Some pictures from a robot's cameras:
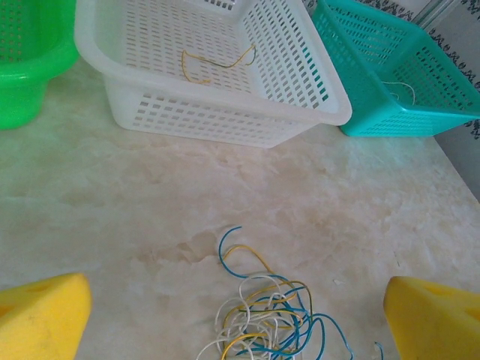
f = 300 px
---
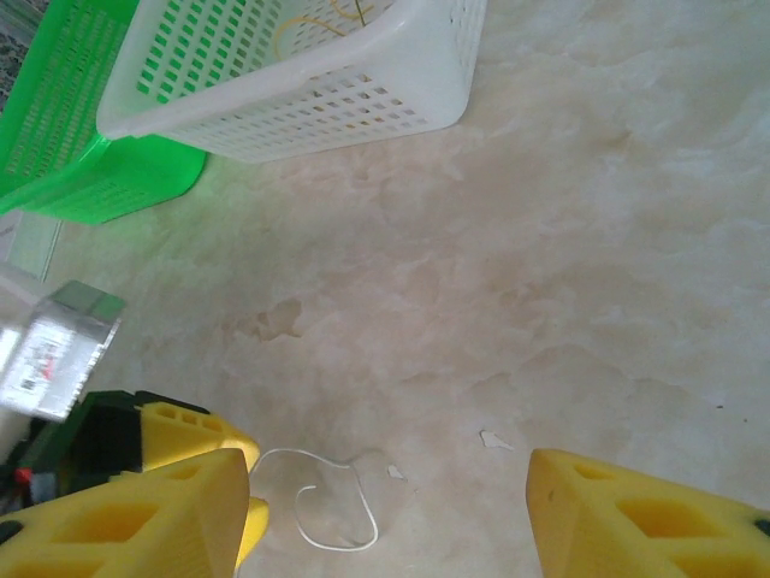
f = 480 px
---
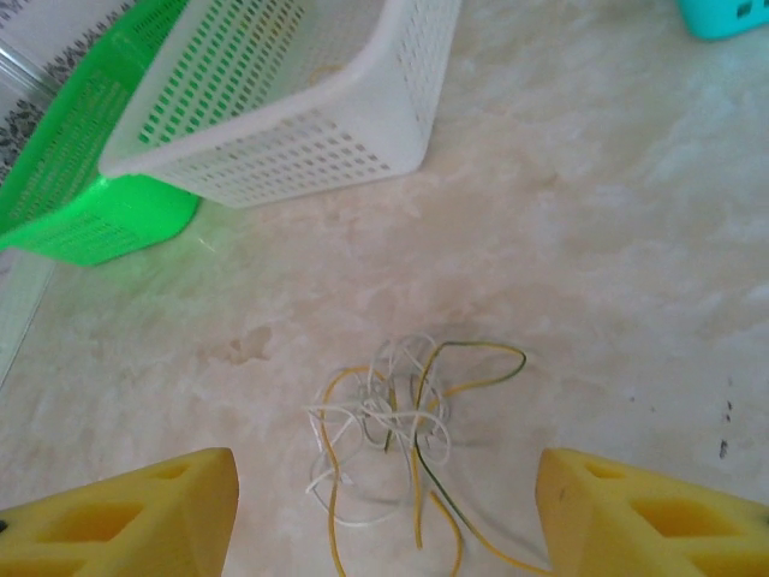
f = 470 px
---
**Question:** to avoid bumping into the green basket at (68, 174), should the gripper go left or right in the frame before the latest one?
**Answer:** right

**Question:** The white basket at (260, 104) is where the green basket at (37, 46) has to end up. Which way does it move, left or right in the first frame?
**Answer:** right

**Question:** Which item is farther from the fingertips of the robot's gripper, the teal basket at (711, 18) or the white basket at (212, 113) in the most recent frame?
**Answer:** the white basket

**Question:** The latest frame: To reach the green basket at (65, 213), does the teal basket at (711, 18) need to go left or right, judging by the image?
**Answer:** left

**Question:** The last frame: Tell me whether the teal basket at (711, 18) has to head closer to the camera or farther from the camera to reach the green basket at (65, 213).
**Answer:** farther

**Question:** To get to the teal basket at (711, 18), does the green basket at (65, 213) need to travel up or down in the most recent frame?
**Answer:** up

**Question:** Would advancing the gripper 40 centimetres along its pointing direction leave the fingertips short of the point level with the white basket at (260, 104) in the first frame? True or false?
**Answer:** false

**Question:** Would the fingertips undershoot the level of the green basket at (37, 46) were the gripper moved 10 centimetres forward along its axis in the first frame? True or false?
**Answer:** true

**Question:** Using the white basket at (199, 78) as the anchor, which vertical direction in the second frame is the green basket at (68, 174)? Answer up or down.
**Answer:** down

